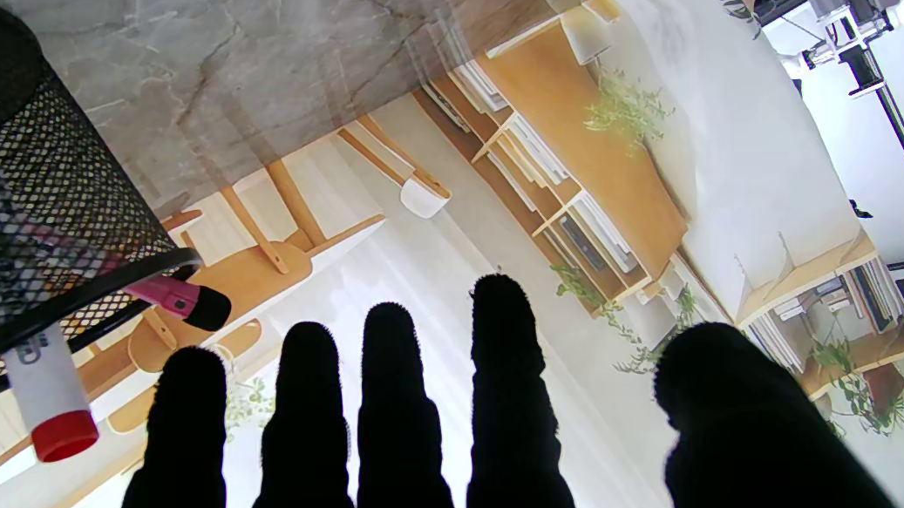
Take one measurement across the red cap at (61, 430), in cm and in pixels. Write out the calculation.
Physical size ≈ 1.0 cm
Edges: (54, 416), (73, 454)
Size in pixels = √((73 - 54)² + (454 - 416)²) = 42 px
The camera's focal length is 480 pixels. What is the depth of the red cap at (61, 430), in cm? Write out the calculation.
Distance from the camera = focal length × physical size / size in pixels = 480 × 1.0 / 42 = 11.4 cm
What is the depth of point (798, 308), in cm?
75.6
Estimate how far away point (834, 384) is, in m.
0.752
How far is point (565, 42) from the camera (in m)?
0.663
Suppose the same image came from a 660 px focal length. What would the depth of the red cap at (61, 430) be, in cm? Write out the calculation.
Distance from the camera = focal length × physical size / size in pixels = 660 × 1.0 / 42 = 15.7 cm
